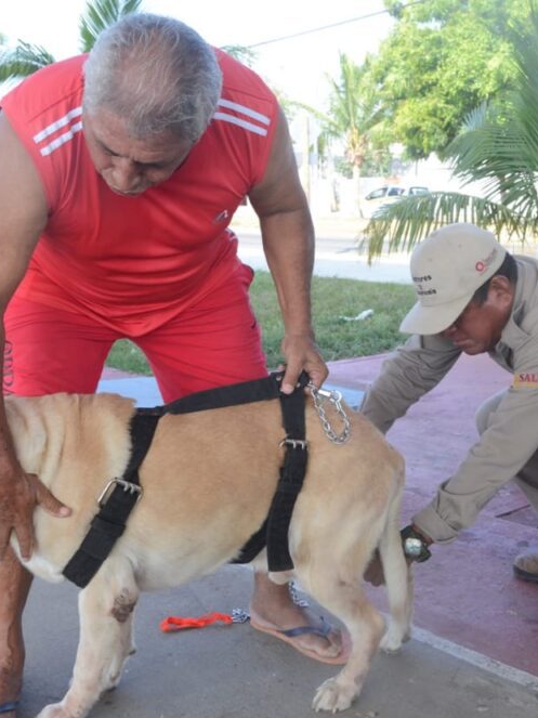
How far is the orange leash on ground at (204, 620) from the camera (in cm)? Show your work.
Edges: (159, 626), (249, 615)
Real size ≈ 32.2 cm
Size in pixels = sqrt((249 - 159)^2 + (626 - 615)^2) = 91 px
Focal length ≈ 940 px
Depth = focal length * real size / size in pixels = 940 * 32.2 / 91 = 332.6 cm
